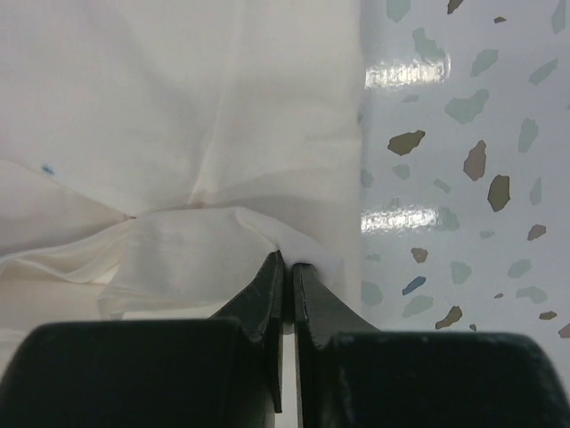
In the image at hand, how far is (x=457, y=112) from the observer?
17.8cm

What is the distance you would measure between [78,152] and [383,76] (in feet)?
0.50

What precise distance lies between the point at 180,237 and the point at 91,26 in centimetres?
10.1

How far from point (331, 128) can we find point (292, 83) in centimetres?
2.8

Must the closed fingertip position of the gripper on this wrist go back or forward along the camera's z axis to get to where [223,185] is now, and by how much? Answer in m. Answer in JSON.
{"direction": "forward", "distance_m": 0.022}

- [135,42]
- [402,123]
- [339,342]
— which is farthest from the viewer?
[402,123]

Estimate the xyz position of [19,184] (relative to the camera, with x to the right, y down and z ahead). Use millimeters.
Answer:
(-144, -19, 182)

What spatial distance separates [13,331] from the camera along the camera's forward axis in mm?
186

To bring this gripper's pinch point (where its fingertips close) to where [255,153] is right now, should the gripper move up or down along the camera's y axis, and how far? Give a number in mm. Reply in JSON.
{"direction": "up", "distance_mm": 49}

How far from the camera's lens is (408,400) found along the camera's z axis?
0.096ft

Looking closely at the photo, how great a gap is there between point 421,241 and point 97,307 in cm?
18.1

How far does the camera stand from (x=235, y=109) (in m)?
0.16

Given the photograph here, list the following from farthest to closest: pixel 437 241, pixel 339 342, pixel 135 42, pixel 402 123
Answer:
1. pixel 437 241
2. pixel 402 123
3. pixel 135 42
4. pixel 339 342

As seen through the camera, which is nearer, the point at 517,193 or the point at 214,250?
the point at 214,250

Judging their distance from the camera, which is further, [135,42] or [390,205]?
[390,205]

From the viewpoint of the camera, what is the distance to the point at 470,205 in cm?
19.3

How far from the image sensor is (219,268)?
6.52 inches

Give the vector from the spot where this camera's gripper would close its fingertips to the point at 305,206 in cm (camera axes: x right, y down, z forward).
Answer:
(0.8, -2.4, 2.6)

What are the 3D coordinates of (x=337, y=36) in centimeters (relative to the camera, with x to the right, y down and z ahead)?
(2.0, -8.0, 15.1)

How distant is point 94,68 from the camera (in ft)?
0.51

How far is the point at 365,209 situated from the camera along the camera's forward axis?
194mm

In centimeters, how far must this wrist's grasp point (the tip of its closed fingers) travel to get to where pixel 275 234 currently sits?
1.3

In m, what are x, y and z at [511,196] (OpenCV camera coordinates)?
(0.121, -0.013, 0.191)

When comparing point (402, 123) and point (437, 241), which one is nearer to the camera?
point (402, 123)

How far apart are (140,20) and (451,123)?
156 mm

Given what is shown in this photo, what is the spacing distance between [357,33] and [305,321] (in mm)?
130

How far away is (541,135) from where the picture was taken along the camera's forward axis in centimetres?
18.1
